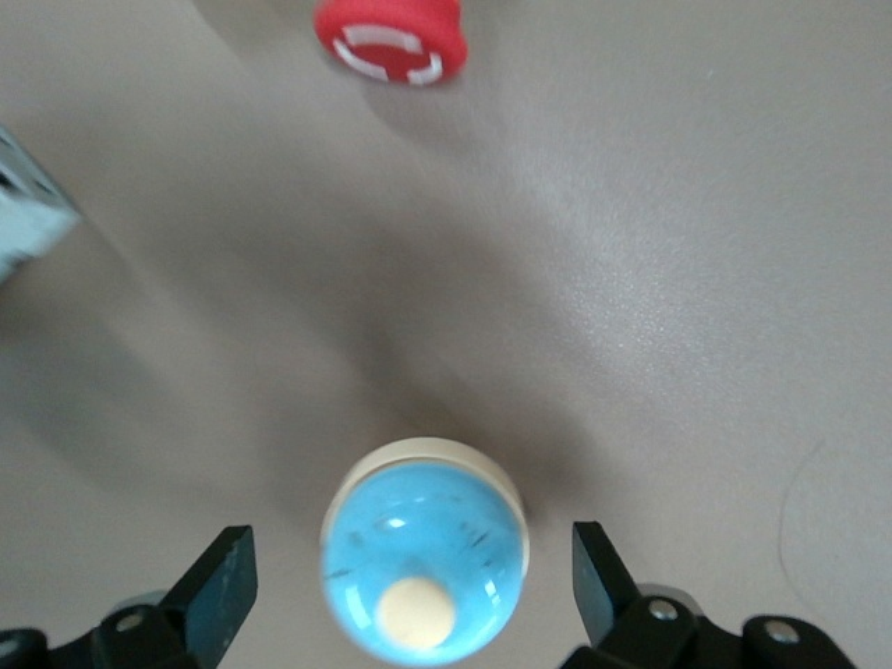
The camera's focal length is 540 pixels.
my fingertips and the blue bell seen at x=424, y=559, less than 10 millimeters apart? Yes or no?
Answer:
no
